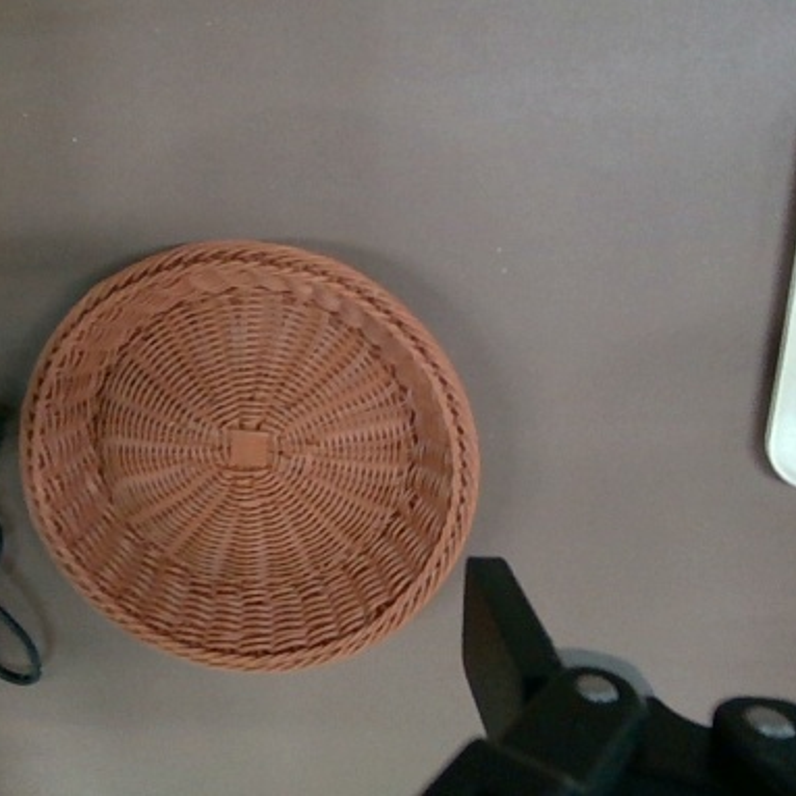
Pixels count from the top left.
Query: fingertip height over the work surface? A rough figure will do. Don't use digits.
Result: thirty-eight centimetres
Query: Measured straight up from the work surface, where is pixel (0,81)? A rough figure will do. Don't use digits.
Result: zero centimetres
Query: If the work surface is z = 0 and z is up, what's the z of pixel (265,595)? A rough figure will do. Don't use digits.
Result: two centimetres
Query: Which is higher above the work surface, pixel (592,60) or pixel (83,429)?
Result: pixel (83,429)
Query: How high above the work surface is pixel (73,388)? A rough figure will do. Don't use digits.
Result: four centimetres
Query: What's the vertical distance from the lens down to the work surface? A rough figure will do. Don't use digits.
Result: fifty-two centimetres
